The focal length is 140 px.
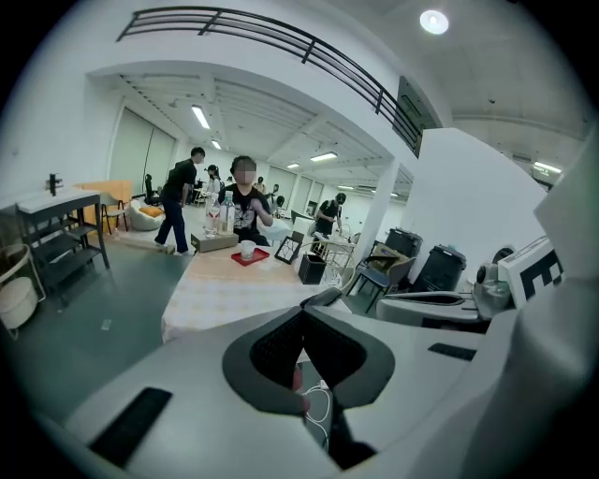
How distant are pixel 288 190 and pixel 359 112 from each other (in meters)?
3.833

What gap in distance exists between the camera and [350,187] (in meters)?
4.894

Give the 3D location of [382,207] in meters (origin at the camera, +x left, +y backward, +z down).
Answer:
(-1.571, -2.465, -0.605)

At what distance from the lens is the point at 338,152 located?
11.671ft

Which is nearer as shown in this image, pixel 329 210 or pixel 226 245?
pixel 226 245

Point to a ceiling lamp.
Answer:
[433, 21]

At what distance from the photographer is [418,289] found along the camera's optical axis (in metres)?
1.745

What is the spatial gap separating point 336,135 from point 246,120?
2.087m

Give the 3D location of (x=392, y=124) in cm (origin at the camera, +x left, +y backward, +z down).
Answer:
(-186.0, -208.9, -230.7)

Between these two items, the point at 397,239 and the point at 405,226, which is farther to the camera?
the point at 405,226

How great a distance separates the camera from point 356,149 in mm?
2968

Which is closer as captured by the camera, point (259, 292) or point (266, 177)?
point (259, 292)

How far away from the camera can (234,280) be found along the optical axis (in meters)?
0.503

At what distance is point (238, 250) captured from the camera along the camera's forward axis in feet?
2.460

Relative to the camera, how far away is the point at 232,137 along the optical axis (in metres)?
3.704

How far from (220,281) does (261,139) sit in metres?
4.543

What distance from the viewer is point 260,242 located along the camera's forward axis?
46.76 inches

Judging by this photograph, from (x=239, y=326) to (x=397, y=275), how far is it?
1635 mm
